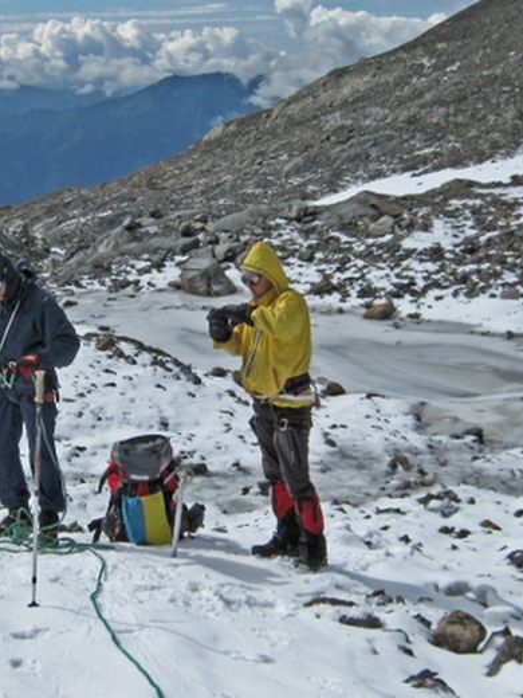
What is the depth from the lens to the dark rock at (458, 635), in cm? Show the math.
Edges: (437, 622), (482, 644)
Actual size across the line of sight ≈ 28.4 cm
Size in the image = √((482 - 437)² + (644 - 622)²) = 50 px
Focal length ≈ 780 px
Distance = focal length × actual size / size in the image = 780 × 28.4 / 50 = 443.0 cm
